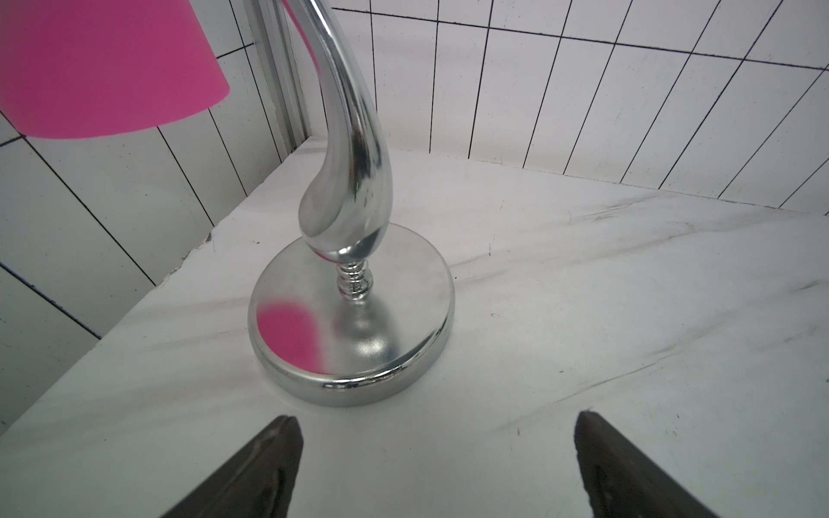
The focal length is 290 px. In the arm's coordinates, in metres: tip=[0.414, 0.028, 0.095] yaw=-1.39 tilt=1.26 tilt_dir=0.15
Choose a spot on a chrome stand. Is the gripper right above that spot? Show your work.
Chrome stand: at (355, 314)
Spot straight below the gripper: (410, 479)
Gap right in the image ~ -0.041 m
Gap up in the image ~ 0.083 m
Image right, in the arm's axes = (cos(yaw), sin(yaw)) = (cos(-1.39), sin(-1.39)) = (0.180, -0.984)
Image up, in the arm's axes = (-sin(yaw), cos(yaw)) = (0.984, 0.180)
Move = gap right * image right + gap up * image up = -0.041 * (0.180, -0.984) + 0.083 * (0.984, 0.180) = (0.074, 0.055) m
New position = tip + move = (0.414, 0.028) + (0.074, 0.055) = (0.488, 0.083) m
Distance to move = sqrt(0.074**2 + 0.055**2) = 0.092 m
Lined up (within 0.02 m)? 0.092 >= 0.02, so no
